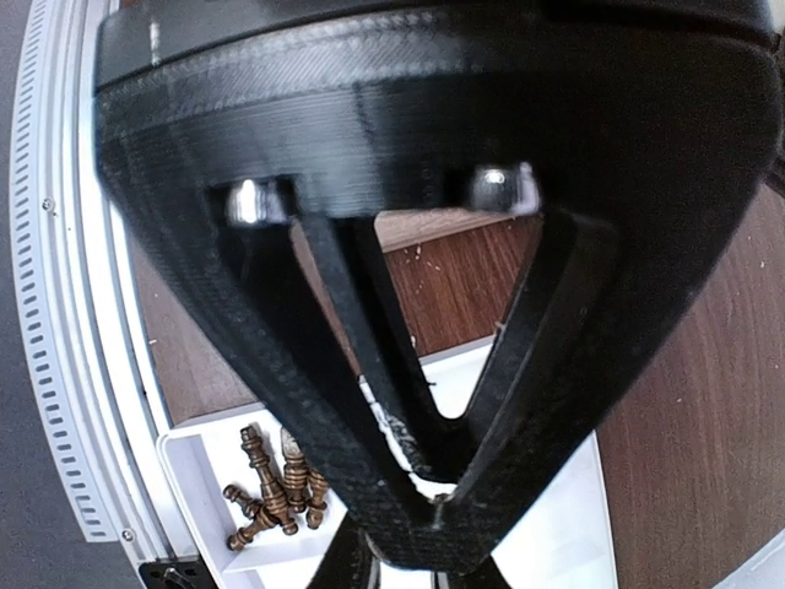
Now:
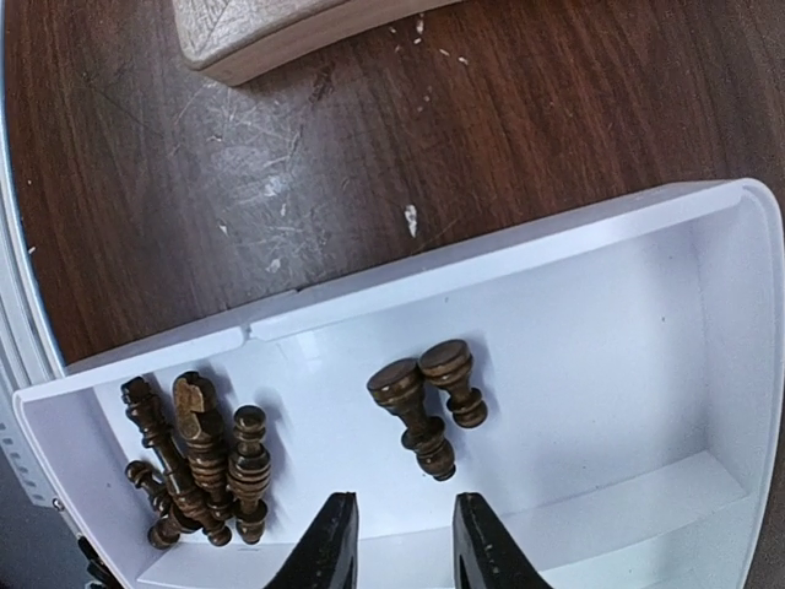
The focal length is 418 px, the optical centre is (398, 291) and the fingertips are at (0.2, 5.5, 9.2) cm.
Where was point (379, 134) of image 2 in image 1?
[399, 303]
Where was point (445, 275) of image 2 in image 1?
[431, 367]
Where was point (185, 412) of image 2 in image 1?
[288, 441]
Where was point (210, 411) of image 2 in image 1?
[301, 442]
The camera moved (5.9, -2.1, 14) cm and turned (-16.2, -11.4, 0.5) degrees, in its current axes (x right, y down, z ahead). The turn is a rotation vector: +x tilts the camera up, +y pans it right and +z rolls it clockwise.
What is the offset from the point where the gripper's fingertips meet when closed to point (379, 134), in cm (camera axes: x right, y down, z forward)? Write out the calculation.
Same point in image 1: (399, 303)
Lens distortion: small
Without the rotation = (399, 303) rotated by (16.2, 11.4, -0.5) degrees = (485, 181)
Disparity in x = 485 - 379 = 106 px
Pixels from centre = 485 - 398 = 87 px
Depth = (focal length × move right - pixels from centre × move ahead) / disparity = (418 × 5.9 - 87 × 14) / 106 = (2466.2 - 1218) / 106 = 1248.2 / 106 = 11.8 cm
Right of the camera ≈ -0.6 cm
Down from the camera ≈ -4.7 cm
Offset = (right, down, depth) - fingertips = (-0.6, -4.7, 11.8) - (0.2, 5.5, 9.2) = (-0.8, -10.2, 2.6) cm
Would the fingertips close on that exact spot? no
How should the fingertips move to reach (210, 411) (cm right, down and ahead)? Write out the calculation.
Same point in image 1: (301, 442)
Lens distortion: large, but it mostly cancels out here
Without the rotation = (301, 442) rotated by (16.2, 11.4, -0.5) degrees = (390, 316)
Disparity in x = 390 - 210 = 180 px
Pixels from centre = 390 - 398 = -8 px
Depth = (focal length × move right - pixels from centre × move ahead) / disparity = (418 × 5.9 - (-8) × 14) / 180 = (2466.2 - (-112)) / 180 = 2578.2 / 180 = 14.3 cm
Right of the camera ≈ -7.1 cm
Down from the camera ≈ 4.6 cm
Offset = (right, down, depth) - fingertips = (-7.1, 4.6, 14.3) - (0.2, 5.5, 9.2) = (-7.3, -0.9, 5.1) cm
Would the fingertips close on that exact spot? no
